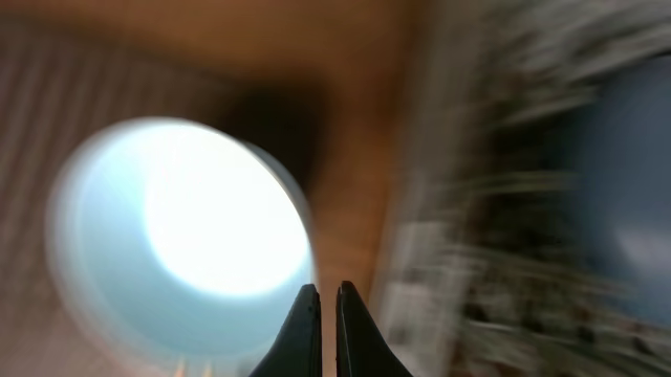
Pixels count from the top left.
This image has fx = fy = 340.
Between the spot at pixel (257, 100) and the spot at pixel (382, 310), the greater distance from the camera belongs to the spot at pixel (257, 100).
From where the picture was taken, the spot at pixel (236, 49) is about 28 cm away.
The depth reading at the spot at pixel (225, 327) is 25 cm.
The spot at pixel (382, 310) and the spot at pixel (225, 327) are 12 cm apart.
